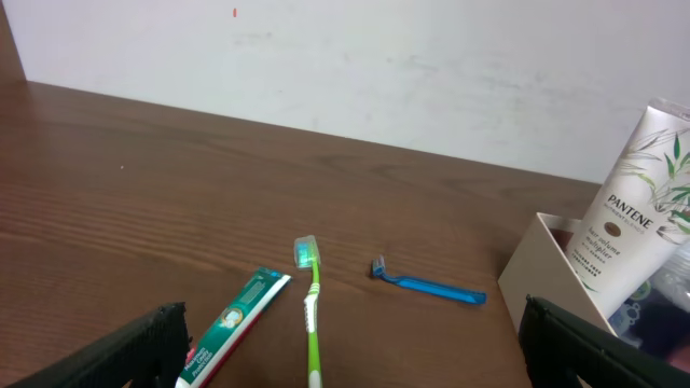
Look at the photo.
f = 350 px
How long would a straight line from pixel column 203, row 283 to the toothpaste at column 238, row 322 be? Reply in plain English. That's roughly 0.065 metres.
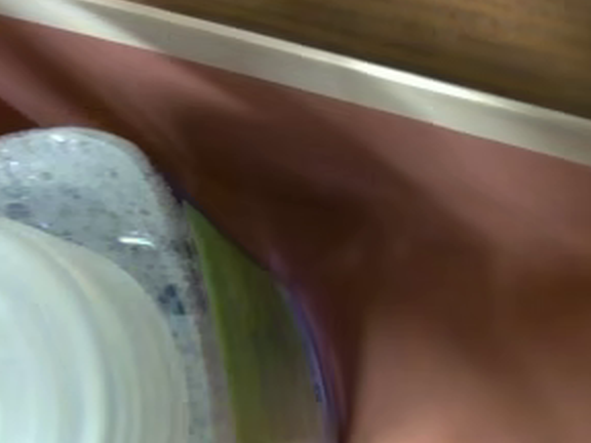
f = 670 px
How long would a straight line from the container floor at column 505, row 403 to pixel column 550, row 374 be? Reply in plain English. That's roughly 0.015 metres.
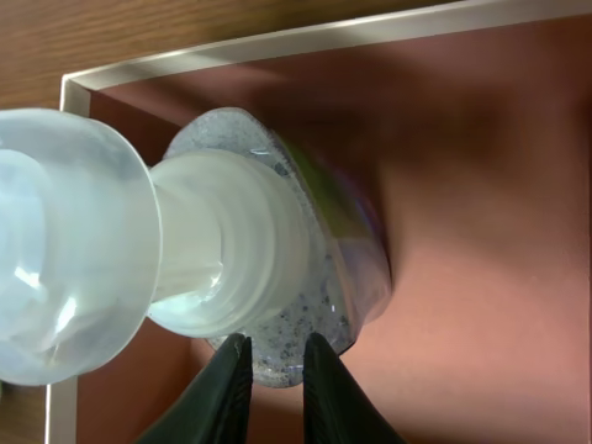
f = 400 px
How long would a straight line from pixel column 442, row 185 to the pink-brown floor at column 498, row 248 be? Reply in plain English. That's roughly 0.036 metres.
